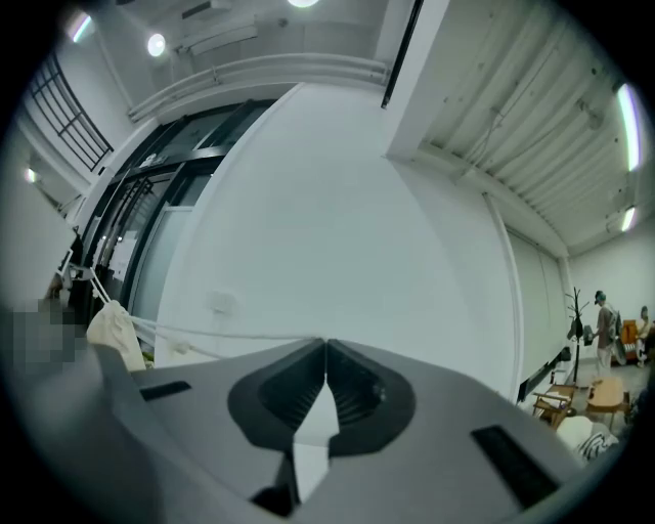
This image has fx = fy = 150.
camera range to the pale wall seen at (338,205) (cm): 81
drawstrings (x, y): (236,336)
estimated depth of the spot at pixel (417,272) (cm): 72
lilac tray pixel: not in frame
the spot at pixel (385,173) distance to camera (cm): 94
